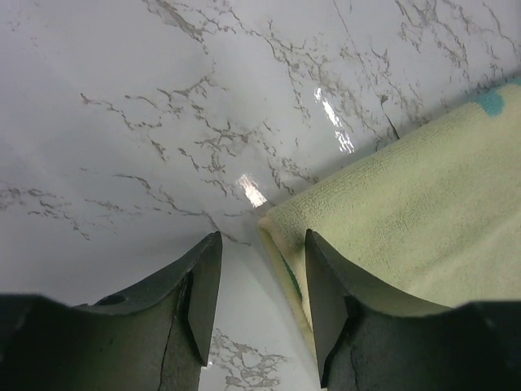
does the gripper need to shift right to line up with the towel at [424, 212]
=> Yes
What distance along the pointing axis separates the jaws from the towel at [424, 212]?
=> 3 cm
